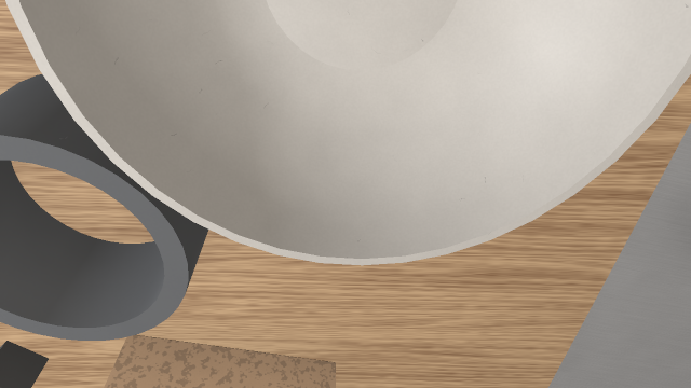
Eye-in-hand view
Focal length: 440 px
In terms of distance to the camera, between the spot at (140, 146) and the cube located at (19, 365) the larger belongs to the cube located at (19, 365).
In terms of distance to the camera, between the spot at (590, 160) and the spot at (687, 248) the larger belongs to the spot at (687, 248).
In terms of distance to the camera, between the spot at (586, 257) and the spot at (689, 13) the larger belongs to the spot at (586, 257).
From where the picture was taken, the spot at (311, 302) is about 0.235 m away.
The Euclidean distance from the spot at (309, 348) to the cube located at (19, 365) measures 0.162 m.
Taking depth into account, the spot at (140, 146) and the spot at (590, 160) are 0.129 m apart.
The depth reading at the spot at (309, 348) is 0.259 m.
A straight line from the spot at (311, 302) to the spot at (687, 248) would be 0.190 m long.
